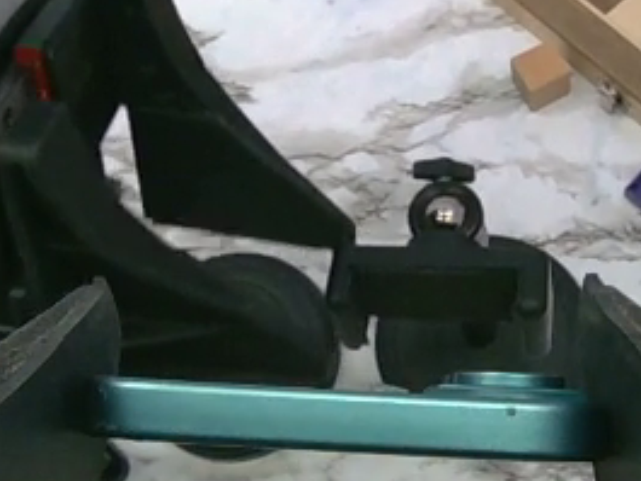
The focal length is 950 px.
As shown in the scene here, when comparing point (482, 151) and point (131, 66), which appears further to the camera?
point (482, 151)

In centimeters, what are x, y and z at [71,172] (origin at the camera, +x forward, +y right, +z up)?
(24.5, -6.3, 1.7)

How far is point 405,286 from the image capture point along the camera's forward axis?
12.30 inches

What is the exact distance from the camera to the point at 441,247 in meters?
0.32

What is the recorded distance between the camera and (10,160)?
23.4 cm

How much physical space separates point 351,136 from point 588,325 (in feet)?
1.39

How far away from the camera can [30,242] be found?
251 millimetres

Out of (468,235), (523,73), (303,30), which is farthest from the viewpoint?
(303,30)

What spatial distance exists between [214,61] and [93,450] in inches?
19.19

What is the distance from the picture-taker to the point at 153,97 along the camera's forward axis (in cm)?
30.7

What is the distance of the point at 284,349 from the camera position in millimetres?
291

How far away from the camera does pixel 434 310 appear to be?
1.036 ft

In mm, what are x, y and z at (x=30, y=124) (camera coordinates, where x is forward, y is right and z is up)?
(239, -72, 29)

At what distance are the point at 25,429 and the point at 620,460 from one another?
0.07 meters

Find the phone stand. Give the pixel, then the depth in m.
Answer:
(446, 284), 0.308 m

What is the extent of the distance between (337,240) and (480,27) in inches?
10.86

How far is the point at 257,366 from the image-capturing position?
29.6 cm

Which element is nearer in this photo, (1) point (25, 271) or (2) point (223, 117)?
(1) point (25, 271)

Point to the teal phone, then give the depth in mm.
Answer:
(339, 419), 124 mm
